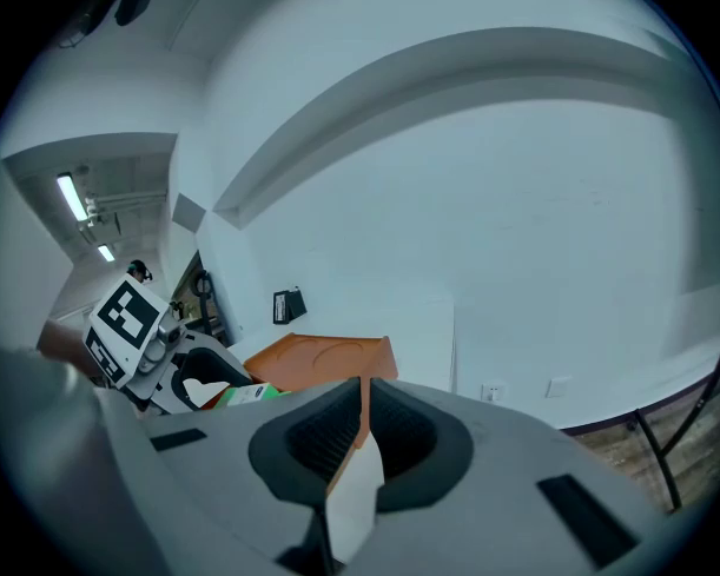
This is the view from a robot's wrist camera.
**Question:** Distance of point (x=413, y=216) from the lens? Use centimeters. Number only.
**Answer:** 59.2

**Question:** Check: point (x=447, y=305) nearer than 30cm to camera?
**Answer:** No

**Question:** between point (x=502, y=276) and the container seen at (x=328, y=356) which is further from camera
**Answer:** point (x=502, y=276)

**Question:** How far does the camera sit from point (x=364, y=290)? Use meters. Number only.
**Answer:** 0.764

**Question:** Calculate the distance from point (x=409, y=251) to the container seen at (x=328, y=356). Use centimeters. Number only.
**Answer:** 48.3

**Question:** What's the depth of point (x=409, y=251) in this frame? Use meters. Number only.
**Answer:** 0.633

